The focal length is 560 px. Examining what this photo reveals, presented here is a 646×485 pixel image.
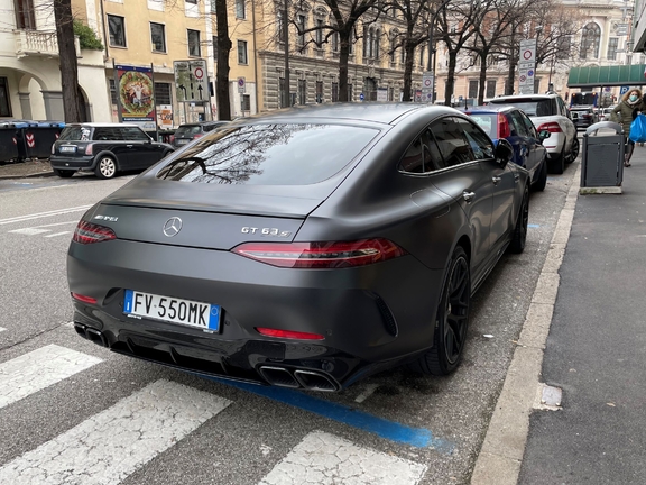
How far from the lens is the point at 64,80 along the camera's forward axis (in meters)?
19.0

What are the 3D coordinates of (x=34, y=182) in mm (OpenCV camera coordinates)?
(-7936, -1650, 15226)

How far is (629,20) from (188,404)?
8810cm

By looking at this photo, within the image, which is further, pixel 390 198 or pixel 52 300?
pixel 52 300

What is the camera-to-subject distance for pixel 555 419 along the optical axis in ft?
9.44

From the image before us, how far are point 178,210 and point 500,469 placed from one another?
1893 millimetres

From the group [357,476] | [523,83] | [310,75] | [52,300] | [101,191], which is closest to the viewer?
[357,476]

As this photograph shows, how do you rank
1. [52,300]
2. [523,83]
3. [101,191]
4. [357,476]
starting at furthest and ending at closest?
[523,83] → [101,191] → [52,300] → [357,476]

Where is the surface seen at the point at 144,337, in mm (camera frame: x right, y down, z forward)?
(-869, 461, 2696)

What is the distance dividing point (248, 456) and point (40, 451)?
990 millimetres

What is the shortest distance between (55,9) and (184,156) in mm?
18230

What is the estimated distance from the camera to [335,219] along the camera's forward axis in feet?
8.04

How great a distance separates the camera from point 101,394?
3.17m

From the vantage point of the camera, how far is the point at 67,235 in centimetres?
742

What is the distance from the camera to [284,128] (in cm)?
341

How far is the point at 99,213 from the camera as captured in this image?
2.94m

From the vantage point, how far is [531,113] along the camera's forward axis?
40.5 feet

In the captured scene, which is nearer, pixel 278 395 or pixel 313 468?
pixel 313 468

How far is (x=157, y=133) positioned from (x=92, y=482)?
22496 millimetres

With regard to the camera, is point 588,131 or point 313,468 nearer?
point 313,468

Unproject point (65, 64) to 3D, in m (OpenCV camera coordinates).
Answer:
(-8.70, -6.01, 18.73)

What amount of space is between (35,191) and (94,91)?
2190 centimetres

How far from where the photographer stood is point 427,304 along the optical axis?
113 inches
